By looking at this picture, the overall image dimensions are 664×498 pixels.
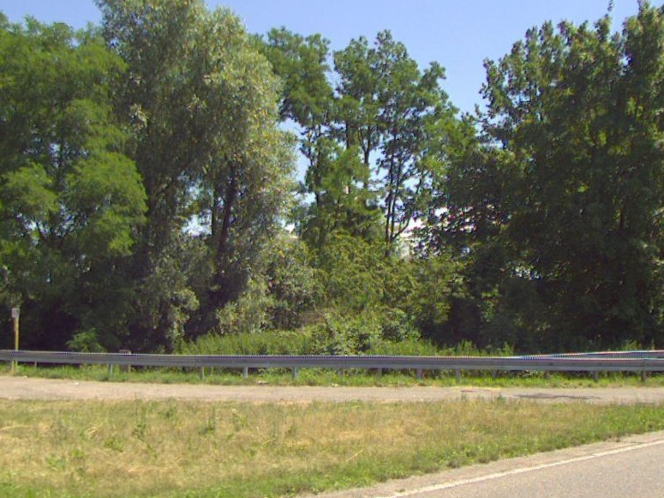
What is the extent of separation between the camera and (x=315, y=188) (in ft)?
206

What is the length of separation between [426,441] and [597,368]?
15.7 meters

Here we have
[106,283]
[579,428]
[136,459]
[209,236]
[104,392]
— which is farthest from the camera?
[209,236]

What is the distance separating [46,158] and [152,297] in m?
6.50

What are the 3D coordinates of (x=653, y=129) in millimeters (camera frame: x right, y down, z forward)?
(10332, -3659, 29731)

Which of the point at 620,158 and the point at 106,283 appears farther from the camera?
the point at 106,283

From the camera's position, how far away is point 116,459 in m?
8.09

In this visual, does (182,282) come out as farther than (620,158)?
Yes

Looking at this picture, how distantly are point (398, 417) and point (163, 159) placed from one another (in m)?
24.8

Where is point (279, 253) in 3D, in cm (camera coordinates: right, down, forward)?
(-262, 19, 4146)

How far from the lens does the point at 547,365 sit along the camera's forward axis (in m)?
22.4

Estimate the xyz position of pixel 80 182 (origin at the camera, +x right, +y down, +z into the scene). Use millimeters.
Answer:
(-8733, -2231, 28822)

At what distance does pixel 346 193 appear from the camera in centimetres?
6101

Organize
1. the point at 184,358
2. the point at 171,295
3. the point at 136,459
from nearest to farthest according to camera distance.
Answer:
1. the point at 136,459
2. the point at 184,358
3. the point at 171,295

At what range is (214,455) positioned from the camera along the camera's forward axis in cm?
873

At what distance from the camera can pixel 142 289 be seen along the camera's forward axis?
32.8m

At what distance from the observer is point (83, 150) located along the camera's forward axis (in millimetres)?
30684

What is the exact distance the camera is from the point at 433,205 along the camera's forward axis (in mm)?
50589

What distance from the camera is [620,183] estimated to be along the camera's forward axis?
26821 mm

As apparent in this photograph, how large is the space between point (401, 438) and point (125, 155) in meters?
28.8

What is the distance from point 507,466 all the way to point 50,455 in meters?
4.72

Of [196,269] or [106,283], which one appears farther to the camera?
[196,269]

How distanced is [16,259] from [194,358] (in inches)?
467
